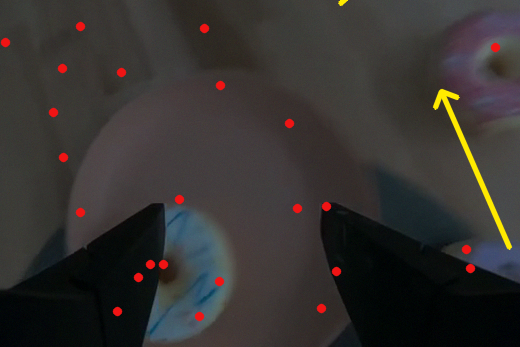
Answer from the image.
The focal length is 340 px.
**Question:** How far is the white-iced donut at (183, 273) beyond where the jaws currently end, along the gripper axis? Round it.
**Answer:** about 7 centimetres

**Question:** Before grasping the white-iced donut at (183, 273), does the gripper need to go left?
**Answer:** yep

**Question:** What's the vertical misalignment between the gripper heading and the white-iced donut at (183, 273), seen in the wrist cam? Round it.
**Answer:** 8 centimetres down

